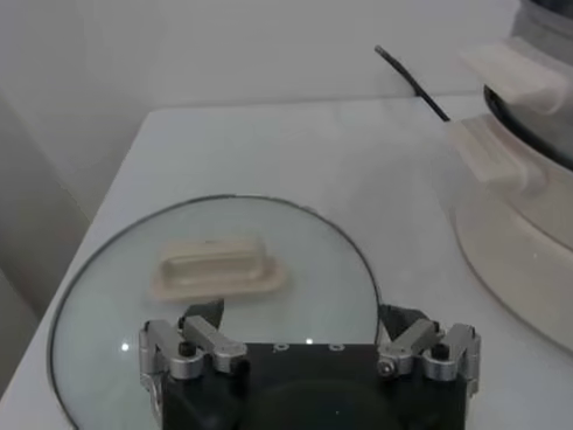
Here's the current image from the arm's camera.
Question: distance camera the cream handle at <216, 269>
Measure in inches.
Answer: About 12.1 inches.

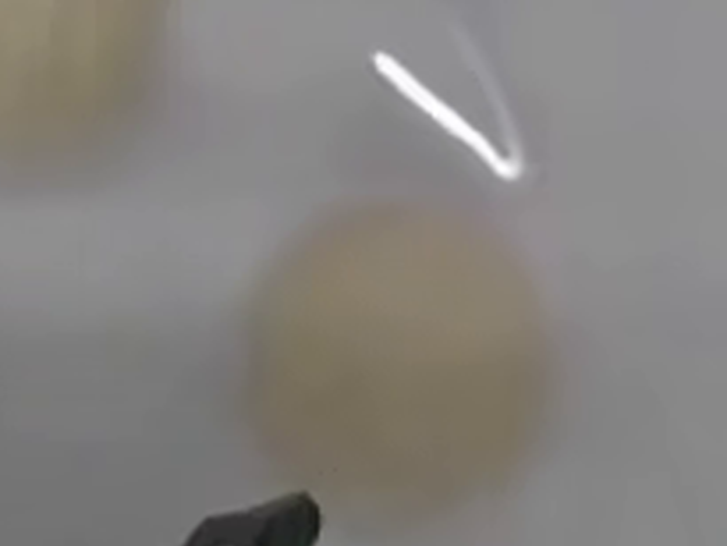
Question: distance camera pixel <487, 448>
Measure in inches.
Answer: About 14.1 inches.

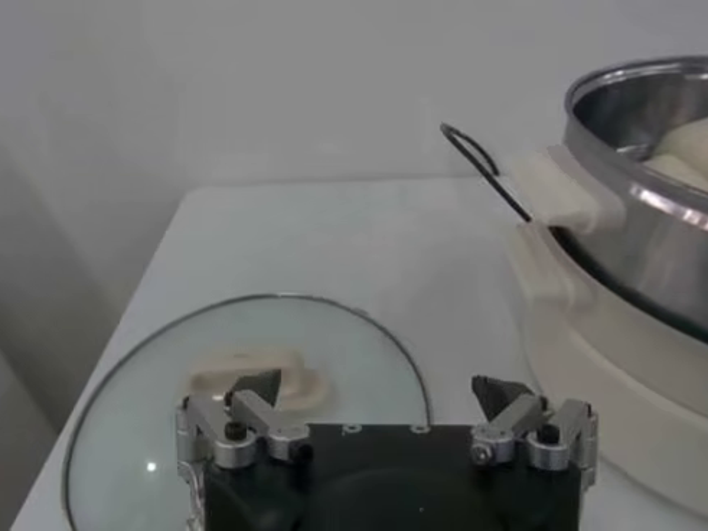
Question: distance camera the steamer at <697, 251>
Measure in inches.
Answer: About 9.2 inches.

